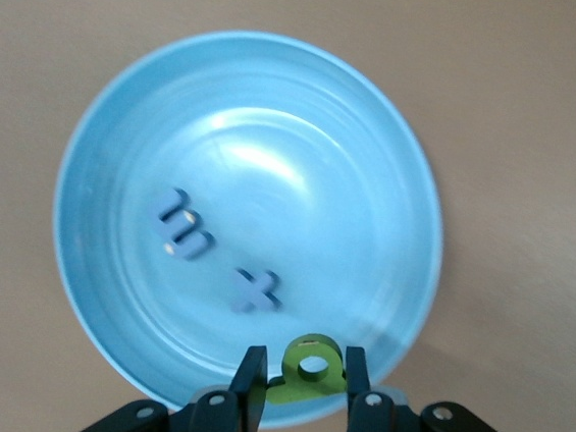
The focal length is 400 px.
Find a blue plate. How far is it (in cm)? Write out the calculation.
Location: (243, 143)
Endpoints: (55, 238), (436, 190)
Size in pixels = √((436 − 55)² + (238 − 190)²) = 384 px
Actual size ≈ 19.5 cm
Depth = focal length × actual size / size in pixels = 400 × 19.5 / 384 = 20.3 cm
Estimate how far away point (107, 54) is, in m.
0.219
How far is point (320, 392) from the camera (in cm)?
15.3
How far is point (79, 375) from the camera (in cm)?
24.5
